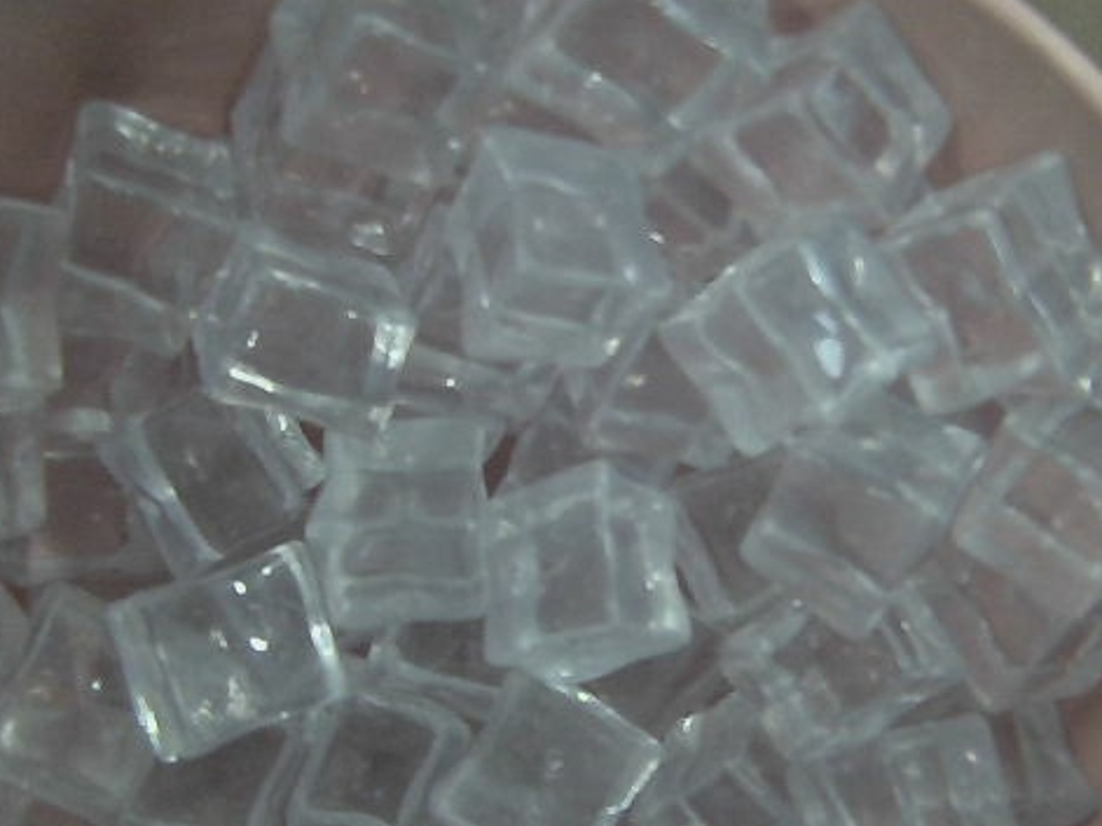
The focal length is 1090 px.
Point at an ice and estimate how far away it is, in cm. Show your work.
Position in the image: (583, 590)
Edge pixels: (567, 471), (592, 678)
Size in pixels = √((592 − 567)² + (678 − 471)²) = 209 px
Actual size ≈ 2.9 cm
Depth = focal length × actual size / size in pixels = 1090 × 2.9 / 209 = 15.1 cm
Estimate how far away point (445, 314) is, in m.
0.15
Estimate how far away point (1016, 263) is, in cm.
13.7
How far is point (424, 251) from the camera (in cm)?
14.8
